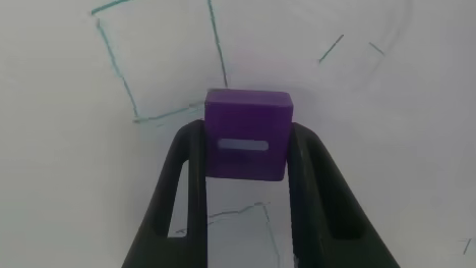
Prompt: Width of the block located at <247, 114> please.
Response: Around 0.028 metres across.

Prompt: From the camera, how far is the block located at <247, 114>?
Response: It's 0.111 metres away.

